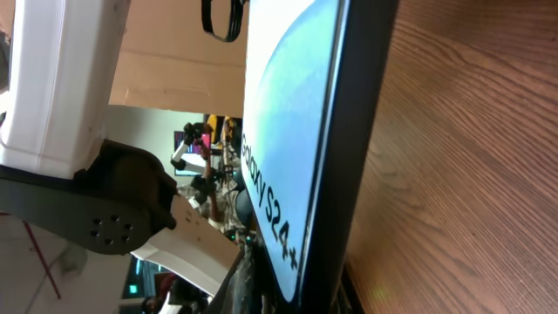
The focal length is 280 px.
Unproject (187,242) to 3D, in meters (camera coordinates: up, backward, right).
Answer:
(-0.089, -0.287, -0.091)

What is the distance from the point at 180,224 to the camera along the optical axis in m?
0.286

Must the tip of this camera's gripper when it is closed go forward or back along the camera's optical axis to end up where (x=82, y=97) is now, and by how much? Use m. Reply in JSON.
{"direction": "forward", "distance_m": 0.103}

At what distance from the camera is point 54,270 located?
3.984 meters

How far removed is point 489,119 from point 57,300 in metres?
5.176

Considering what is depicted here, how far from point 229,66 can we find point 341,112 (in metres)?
0.785

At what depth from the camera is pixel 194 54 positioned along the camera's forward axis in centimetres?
74.7

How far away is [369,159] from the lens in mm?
423

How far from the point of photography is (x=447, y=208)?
28.4cm

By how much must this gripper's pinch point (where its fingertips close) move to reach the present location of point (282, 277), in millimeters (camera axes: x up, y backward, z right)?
(5, 26, 2)

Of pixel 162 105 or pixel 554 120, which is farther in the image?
pixel 162 105

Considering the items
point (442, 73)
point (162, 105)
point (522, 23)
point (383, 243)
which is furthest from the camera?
point (162, 105)

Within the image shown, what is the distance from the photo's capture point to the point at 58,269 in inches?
157.92

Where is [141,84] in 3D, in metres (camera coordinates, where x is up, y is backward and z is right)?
(0.189, -0.746, -0.357)

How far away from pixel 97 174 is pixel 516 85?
1.171 feet

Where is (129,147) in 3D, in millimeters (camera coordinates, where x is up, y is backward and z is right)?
(8, -291, -152)

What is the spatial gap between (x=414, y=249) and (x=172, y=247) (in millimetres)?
267

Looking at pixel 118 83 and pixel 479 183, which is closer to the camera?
pixel 479 183

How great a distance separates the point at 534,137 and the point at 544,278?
0.338 feet

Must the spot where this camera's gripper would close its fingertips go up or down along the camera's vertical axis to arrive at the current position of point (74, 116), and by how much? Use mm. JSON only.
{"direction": "up", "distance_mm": 63}

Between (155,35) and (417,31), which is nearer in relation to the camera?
(417,31)

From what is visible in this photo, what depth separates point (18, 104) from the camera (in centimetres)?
19.2

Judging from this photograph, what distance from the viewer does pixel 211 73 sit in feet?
2.549

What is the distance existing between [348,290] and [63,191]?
1.368 feet

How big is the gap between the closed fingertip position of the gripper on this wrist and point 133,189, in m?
0.198

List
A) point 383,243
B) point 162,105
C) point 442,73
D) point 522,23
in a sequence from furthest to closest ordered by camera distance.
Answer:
point 162,105 → point 383,243 → point 442,73 → point 522,23

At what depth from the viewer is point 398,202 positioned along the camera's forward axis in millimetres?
356
